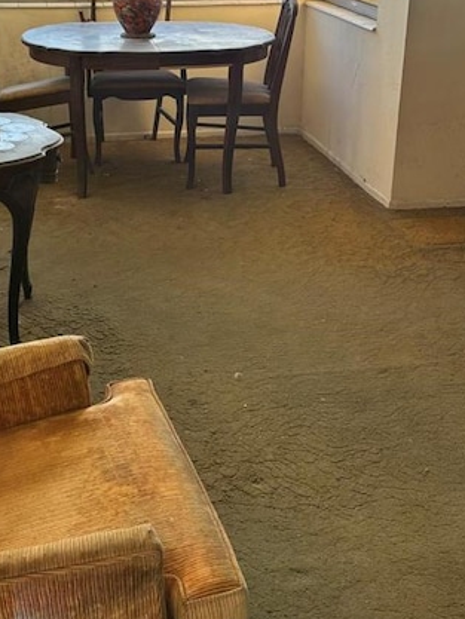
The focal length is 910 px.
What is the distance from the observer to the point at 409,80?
4132 mm

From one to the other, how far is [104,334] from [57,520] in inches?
60.2

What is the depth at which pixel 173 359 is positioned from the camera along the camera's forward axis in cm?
297

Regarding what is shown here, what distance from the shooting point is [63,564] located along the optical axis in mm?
1360

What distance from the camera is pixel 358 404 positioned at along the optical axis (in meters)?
2.80

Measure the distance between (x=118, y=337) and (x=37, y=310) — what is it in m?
0.35

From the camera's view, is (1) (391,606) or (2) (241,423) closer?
(1) (391,606)

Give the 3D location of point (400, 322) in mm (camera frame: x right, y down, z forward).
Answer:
(579, 38, 3297)

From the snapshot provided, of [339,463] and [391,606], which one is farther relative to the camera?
[339,463]

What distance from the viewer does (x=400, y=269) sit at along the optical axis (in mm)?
3726

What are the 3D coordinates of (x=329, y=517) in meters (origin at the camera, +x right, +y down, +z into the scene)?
(0.23, 0.49, 2.34)

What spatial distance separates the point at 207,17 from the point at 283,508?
11.8 ft

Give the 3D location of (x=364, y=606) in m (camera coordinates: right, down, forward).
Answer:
(0.27, 0.62, 2.10)

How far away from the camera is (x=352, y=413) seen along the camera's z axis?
2.75m

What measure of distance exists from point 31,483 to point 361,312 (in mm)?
1887

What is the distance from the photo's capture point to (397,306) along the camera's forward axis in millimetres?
3415

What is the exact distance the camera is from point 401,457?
2.58 meters

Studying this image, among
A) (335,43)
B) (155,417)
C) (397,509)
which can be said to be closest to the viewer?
(155,417)

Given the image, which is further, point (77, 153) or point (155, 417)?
point (77, 153)

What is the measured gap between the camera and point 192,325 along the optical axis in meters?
3.20

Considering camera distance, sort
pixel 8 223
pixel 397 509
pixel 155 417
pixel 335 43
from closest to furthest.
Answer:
pixel 155 417, pixel 397 509, pixel 8 223, pixel 335 43

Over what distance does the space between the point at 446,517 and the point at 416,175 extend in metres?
2.28

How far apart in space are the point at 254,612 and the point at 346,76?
10.8ft
